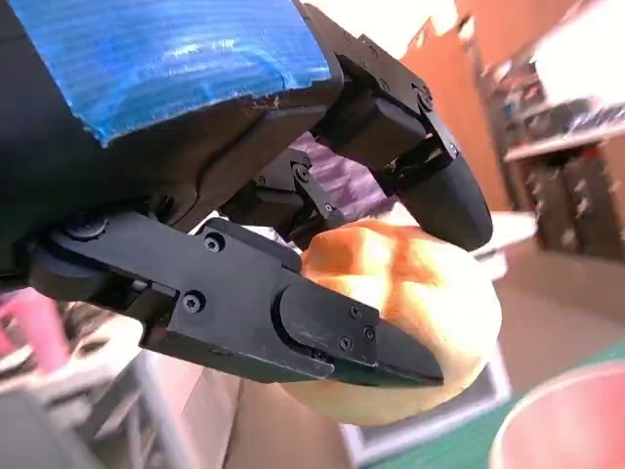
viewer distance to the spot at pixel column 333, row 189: 1.20 metres.
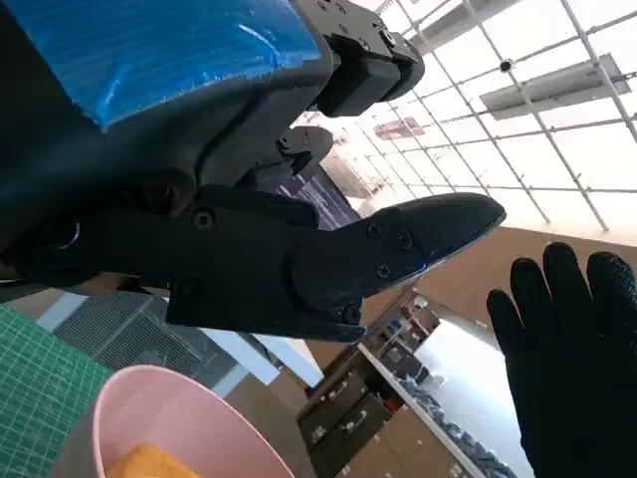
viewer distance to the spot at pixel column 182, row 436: 0.30 metres.
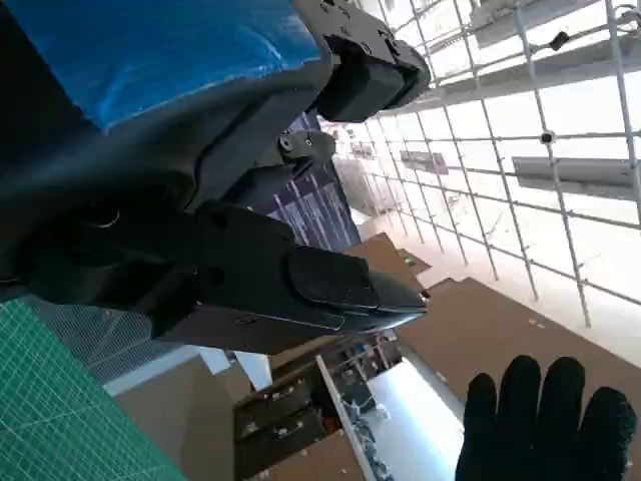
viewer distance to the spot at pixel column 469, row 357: 2.56 metres.
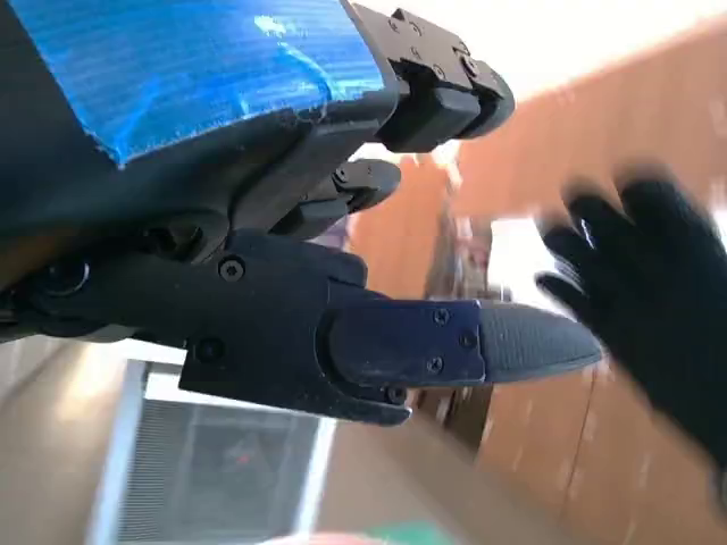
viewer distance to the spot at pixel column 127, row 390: 1.07 metres.
